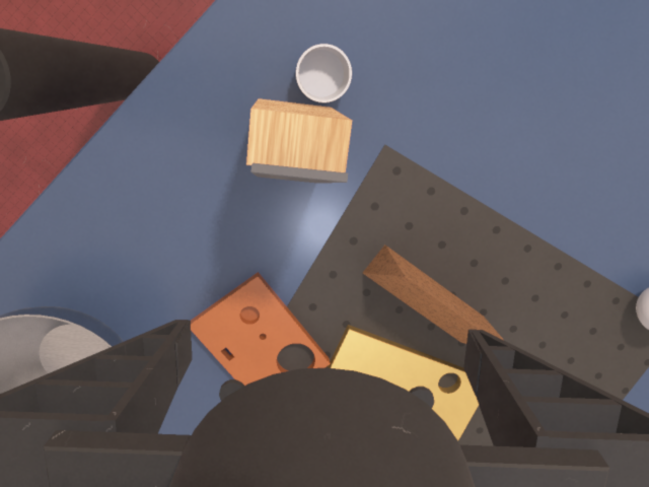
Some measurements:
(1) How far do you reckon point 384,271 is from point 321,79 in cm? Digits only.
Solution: 20
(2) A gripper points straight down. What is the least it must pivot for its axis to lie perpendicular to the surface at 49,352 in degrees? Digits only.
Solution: 0
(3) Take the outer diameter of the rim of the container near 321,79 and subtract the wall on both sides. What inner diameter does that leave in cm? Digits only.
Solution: 5
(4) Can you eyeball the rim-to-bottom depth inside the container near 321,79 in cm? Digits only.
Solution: 3
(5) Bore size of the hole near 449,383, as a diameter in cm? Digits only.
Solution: 3
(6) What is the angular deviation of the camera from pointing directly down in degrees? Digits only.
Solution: 17
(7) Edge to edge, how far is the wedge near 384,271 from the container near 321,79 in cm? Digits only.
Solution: 16
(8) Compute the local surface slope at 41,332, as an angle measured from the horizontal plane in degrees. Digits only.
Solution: 43
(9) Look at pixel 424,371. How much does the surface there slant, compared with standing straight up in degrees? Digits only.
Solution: 90
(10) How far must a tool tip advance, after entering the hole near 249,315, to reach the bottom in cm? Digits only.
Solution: 1
